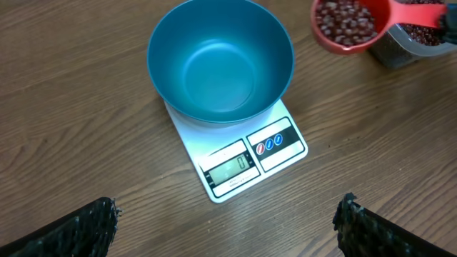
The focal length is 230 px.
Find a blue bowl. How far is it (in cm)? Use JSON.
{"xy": [221, 60], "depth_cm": 33.3}
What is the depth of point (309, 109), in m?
0.36
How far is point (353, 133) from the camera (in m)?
0.35
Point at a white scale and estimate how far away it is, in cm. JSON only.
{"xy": [241, 152], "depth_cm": 31.7}
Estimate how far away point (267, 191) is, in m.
0.32
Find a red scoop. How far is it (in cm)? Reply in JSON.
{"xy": [390, 13], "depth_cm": 19.5}
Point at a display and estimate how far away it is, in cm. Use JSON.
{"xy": [235, 166], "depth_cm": 31.3}
